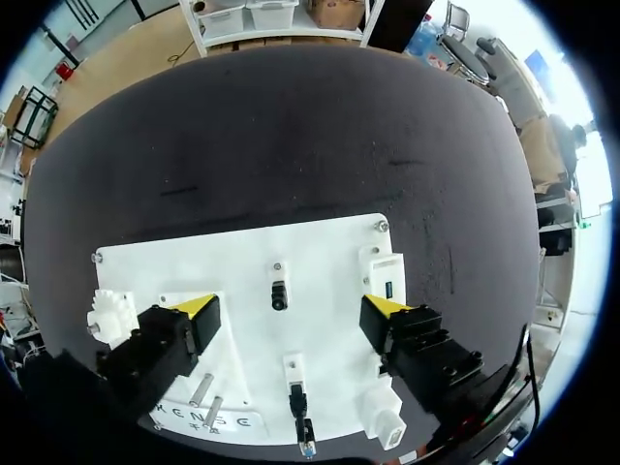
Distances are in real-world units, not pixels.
**How far do you reckon pixel (206, 207) is from pixel (378, 176)?**
15.0 centimetres.

**How far off is pixel (206, 207) from whoever took this picture?**
15.7 centimetres.

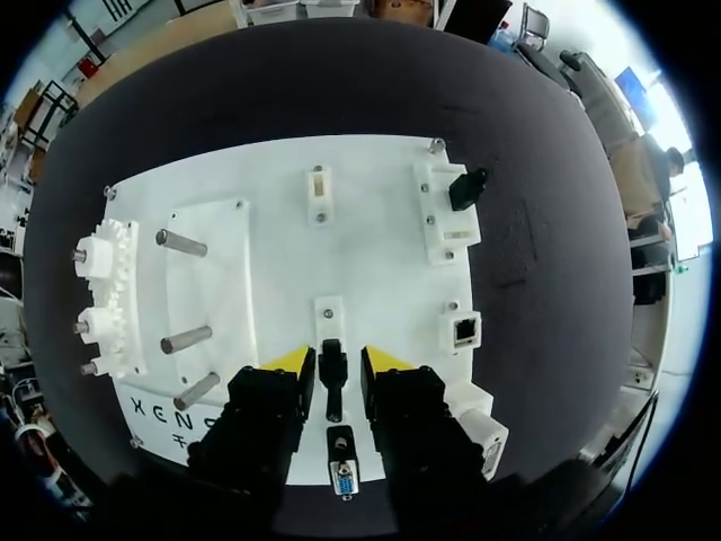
**How far do you reckon the small black connector seen at (330, 377) is from the network socket seen at (464, 328)?**
8.0 centimetres.

**How far off is the small black connector seen at (330, 377) from whoever took this picture?**
9.6 centimetres.

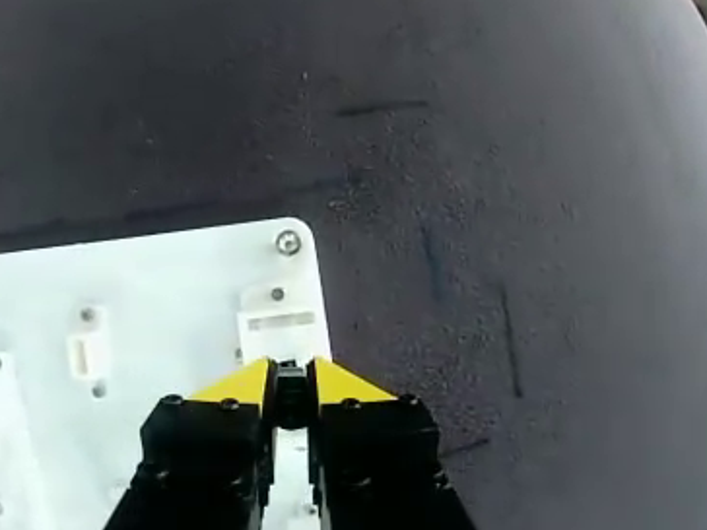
**How far do you reckon the thin dark connector seen at (290, 397) is from pixel (216, 255)?**
7.3 centimetres.

**How far off is the thin dark connector seen at (290, 397) from whoever took this picture?**
10.1 centimetres.

